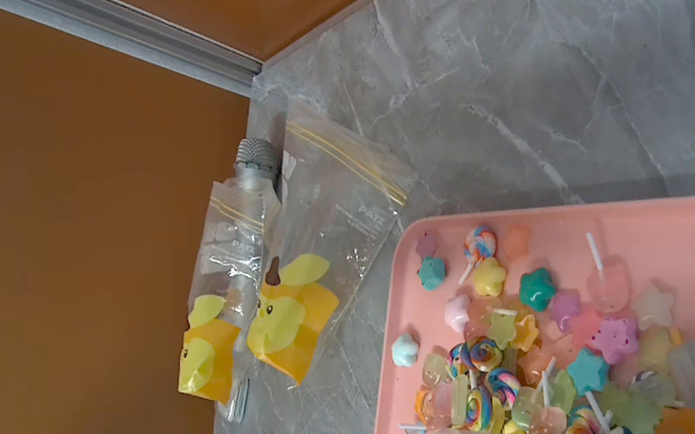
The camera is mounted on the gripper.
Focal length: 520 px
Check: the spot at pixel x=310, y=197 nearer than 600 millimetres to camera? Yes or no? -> yes
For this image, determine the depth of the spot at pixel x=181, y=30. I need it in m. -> Around 0.766 metres.
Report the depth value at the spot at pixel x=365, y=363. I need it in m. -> It's about 0.442 metres away.
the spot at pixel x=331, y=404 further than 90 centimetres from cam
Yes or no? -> no
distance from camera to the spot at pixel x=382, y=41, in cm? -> Maybe 50.4 centimetres.
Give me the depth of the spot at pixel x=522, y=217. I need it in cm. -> I'd say 30.3 centimetres.
